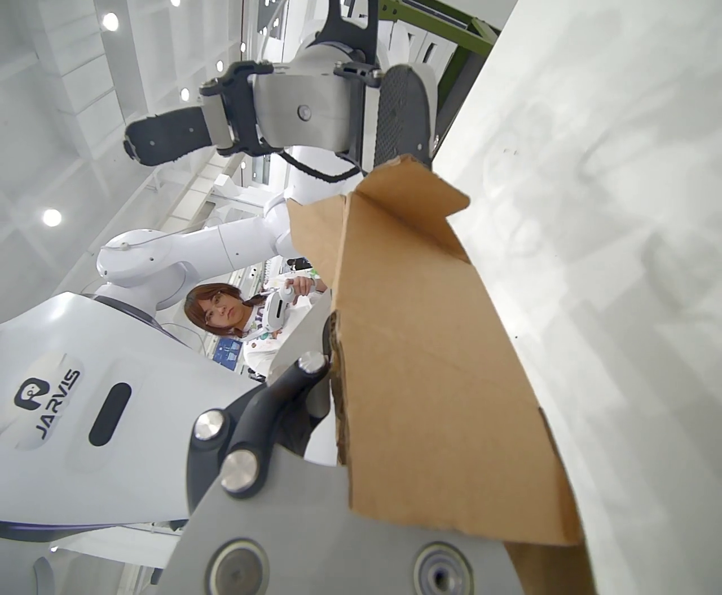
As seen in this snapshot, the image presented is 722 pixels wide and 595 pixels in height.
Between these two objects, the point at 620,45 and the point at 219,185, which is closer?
the point at 620,45

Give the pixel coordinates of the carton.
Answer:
(417,365)

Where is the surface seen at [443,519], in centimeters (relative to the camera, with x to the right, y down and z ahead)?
(1.7, 4.6, 4.9)

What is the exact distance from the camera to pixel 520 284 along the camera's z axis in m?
0.268

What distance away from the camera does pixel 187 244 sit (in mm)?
437

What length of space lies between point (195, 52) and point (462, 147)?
250.67 inches

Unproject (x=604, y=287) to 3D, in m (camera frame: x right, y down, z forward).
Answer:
(0.184, 0.003, 0.187)

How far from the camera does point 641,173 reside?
171 mm

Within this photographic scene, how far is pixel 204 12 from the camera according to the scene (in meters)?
4.316

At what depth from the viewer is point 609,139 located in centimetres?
19.8

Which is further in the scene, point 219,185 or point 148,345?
point 219,185

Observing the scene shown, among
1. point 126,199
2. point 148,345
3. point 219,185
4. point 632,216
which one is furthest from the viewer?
point 219,185

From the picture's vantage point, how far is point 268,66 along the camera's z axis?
0.138m

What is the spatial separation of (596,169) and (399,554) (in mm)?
288

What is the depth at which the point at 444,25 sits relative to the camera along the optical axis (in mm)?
541

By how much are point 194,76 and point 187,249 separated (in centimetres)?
617.7

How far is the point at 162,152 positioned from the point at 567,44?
379 millimetres

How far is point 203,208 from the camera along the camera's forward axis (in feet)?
16.603
